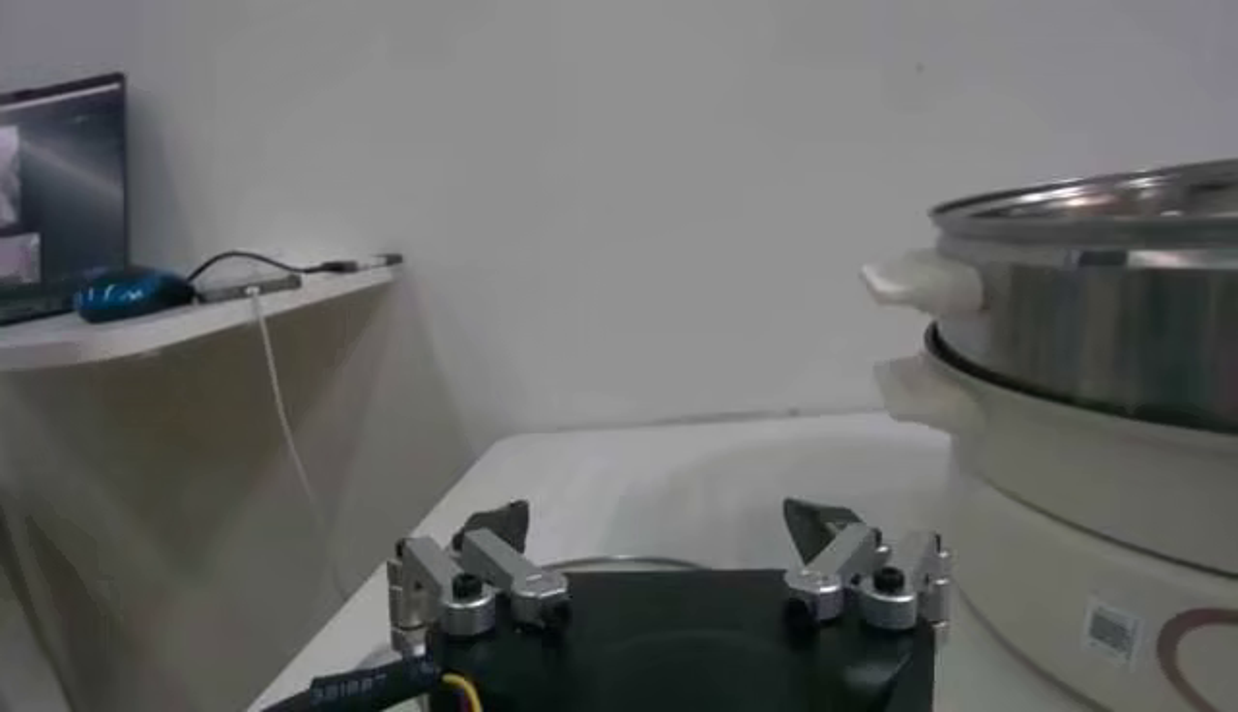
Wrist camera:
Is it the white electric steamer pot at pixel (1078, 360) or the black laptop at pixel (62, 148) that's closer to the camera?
white electric steamer pot
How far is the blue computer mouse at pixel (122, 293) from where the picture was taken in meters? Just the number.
0.472
